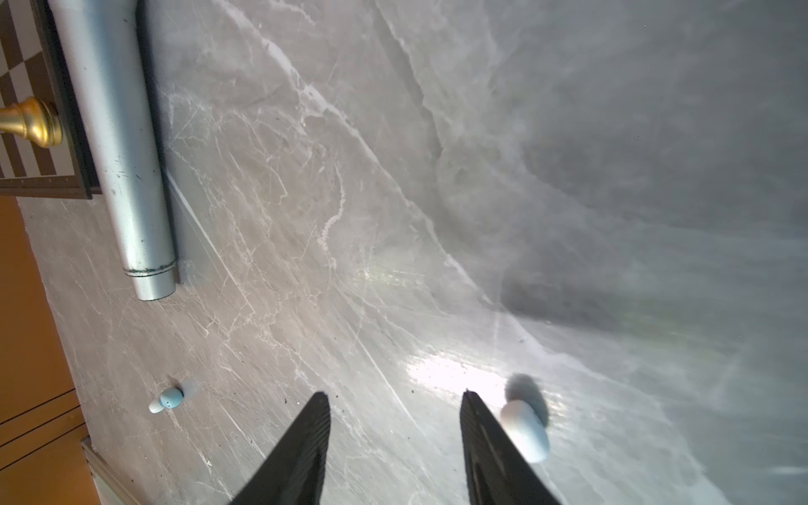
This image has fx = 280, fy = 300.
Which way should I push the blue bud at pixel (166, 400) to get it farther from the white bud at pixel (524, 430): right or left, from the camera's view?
Left
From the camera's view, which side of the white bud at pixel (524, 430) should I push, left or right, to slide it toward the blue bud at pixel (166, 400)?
Right
